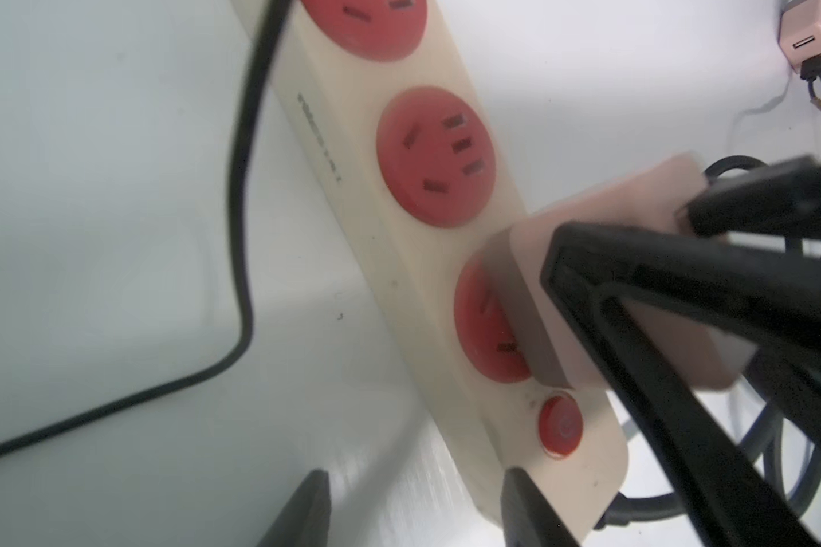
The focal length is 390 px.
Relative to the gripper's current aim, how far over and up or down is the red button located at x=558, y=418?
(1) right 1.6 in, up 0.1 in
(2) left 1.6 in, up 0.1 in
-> (1)
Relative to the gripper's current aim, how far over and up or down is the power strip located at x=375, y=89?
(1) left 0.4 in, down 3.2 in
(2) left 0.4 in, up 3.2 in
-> (2)
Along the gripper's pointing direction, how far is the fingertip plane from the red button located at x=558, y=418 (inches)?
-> 0.7 in.
